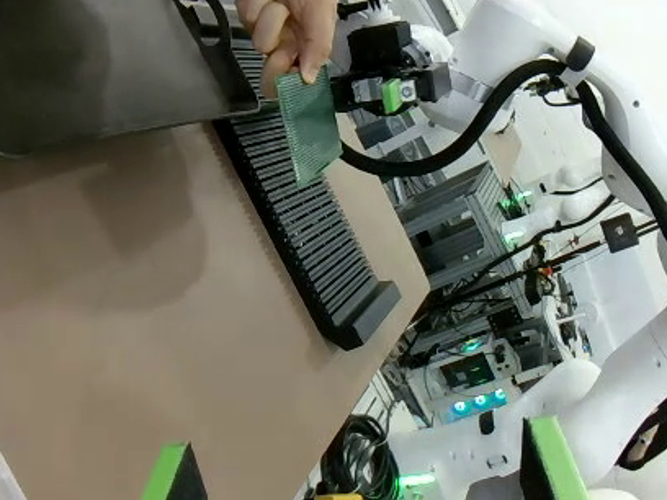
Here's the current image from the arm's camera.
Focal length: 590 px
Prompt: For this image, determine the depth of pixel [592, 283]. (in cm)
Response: 285.2

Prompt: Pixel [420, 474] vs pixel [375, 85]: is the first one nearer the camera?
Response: Nope.

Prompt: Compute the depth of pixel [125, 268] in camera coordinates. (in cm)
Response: 51.1

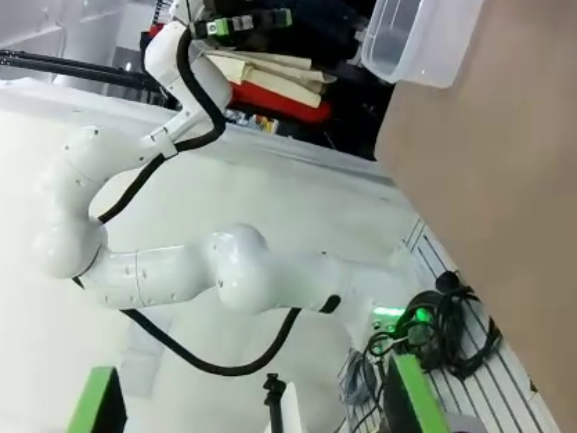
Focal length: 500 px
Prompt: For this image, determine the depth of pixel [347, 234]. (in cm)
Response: 211.1

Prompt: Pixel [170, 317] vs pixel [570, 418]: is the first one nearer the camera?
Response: Nope.

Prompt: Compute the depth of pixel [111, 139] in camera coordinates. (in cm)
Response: 84.6

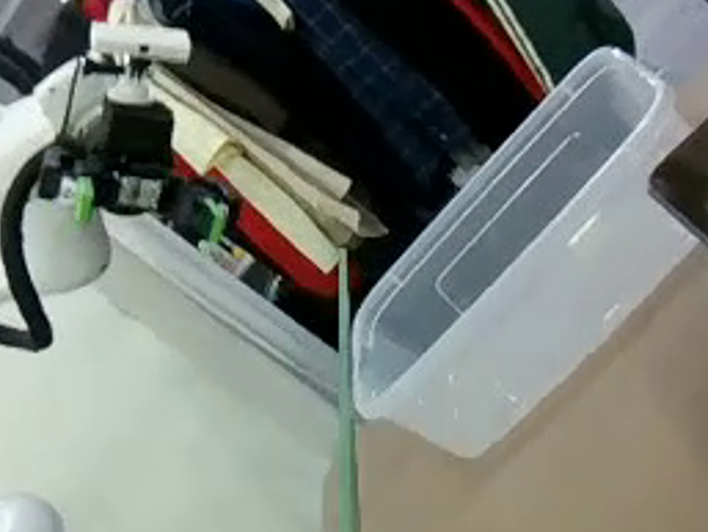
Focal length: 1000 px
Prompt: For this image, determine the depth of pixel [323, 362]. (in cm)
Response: 237.7

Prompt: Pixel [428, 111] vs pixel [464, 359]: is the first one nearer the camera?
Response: Nope.

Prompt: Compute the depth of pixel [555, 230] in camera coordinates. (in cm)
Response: 65.3

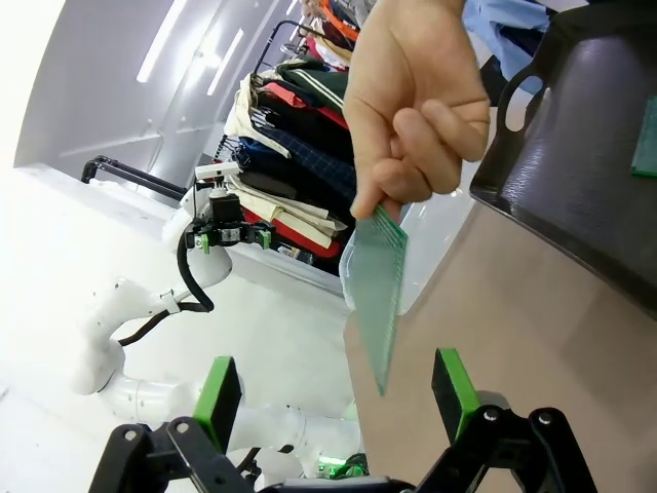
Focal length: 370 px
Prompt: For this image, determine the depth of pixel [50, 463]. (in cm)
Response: 185.5

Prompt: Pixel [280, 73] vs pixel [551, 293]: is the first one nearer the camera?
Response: Nope.

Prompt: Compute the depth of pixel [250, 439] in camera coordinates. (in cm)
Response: 75.2

